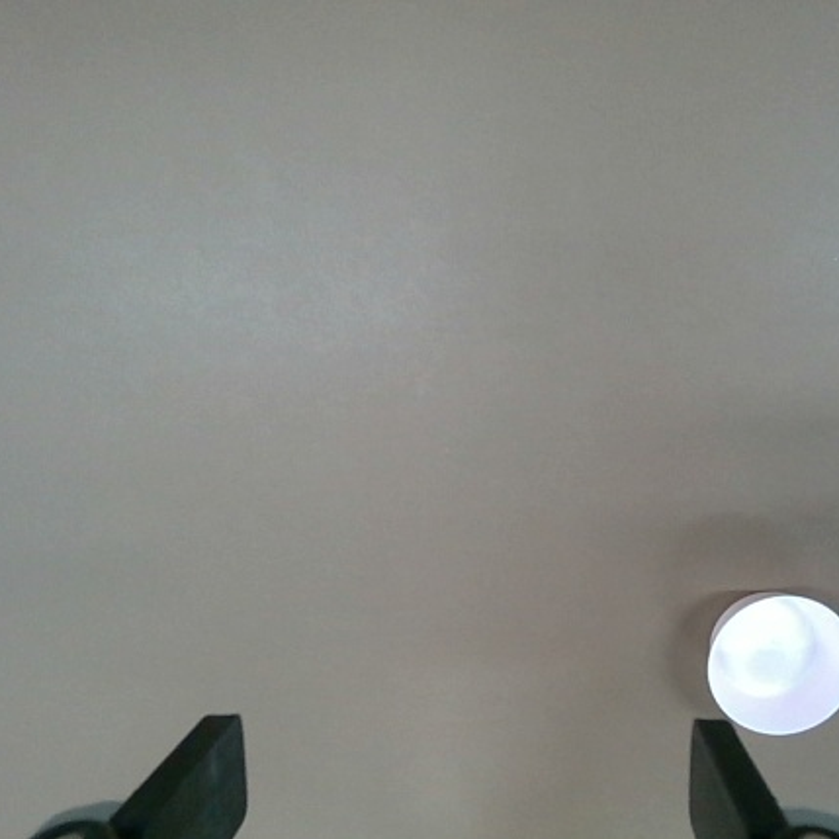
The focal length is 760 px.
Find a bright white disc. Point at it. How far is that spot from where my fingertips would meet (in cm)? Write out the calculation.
Where the fingertips would meet: pixel (467, 764), depth ≈ 16.4 cm
Bright white disc: pixel (783, 663), depth ≈ 63.4 cm
Ahead = object depth − fingertip depth = 63.4 − 16.4 = 47.0 cm
Right of the fingertips ≈ 23.6 cm
Down from the fingertips ≈ 9.4 cm
Distance = √(ahead² + right² + down²) = √(47.0² + 23.6² + 9.4²) = 53.4 cm
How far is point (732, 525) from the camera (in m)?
0.621
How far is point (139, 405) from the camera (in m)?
0.621
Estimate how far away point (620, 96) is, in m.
0.562
